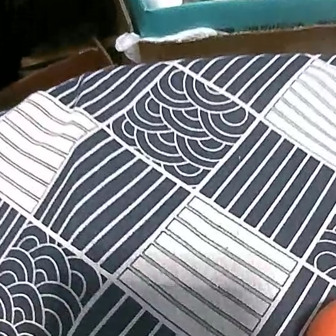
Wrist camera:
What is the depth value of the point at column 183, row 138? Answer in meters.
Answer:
It's 0.247 meters away.
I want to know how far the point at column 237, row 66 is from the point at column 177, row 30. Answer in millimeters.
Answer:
162 millimeters
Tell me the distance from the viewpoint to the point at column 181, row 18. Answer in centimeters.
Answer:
Around 39.4 centimeters.
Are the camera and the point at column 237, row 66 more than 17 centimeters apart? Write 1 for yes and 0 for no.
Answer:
1
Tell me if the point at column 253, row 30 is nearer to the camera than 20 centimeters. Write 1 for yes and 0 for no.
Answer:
0
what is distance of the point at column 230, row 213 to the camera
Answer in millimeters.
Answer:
Close to 219 millimeters.
